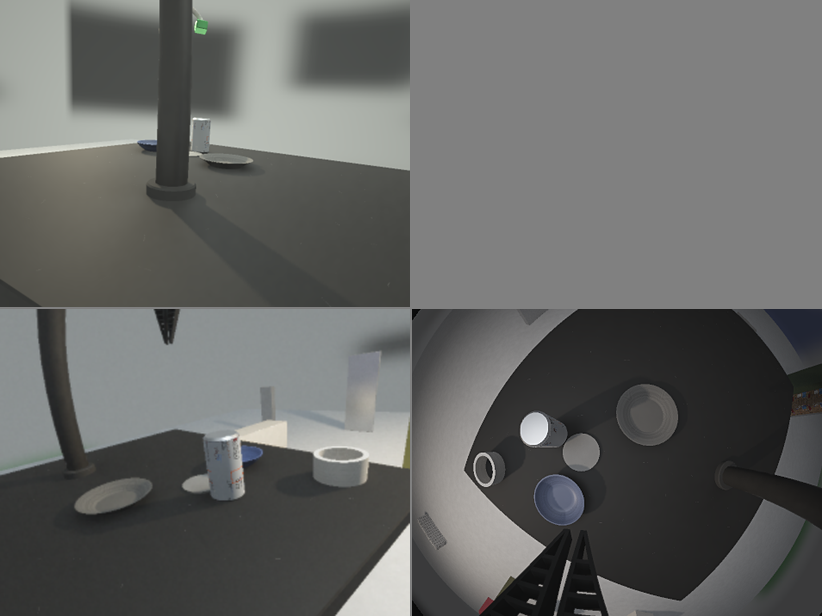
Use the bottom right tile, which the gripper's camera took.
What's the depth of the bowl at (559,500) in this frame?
Approx. 38 centimetres.
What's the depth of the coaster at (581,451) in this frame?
Approx. 37 centimetres.
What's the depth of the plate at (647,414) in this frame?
Approx. 37 centimetres.
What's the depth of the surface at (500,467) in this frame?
Approx. 34 centimetres.
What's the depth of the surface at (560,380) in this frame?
Approx. 35 centimetres.
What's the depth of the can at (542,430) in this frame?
Approx. 25 centimetres.
